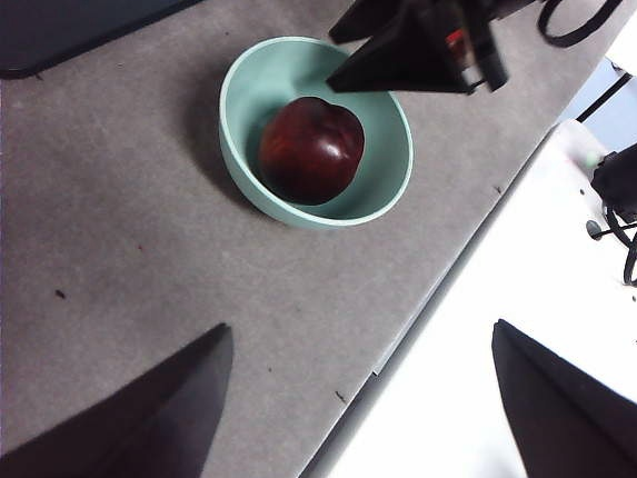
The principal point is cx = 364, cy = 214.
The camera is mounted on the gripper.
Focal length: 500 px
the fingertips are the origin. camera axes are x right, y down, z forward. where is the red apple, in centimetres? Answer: (-3.0, -7.0, 15.9)
